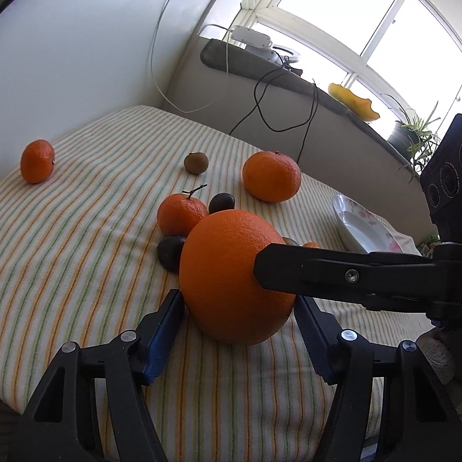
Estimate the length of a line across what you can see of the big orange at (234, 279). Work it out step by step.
Physical size ~ 7.1 cm
Endpoints: (221, 210), (247, 345)
Size in the image = sqrt((247 - 221)**2 + (345 - 210)**2) = 137 px
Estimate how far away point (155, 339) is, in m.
0.07
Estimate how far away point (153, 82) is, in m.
0.36
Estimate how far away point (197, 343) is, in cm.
11.0
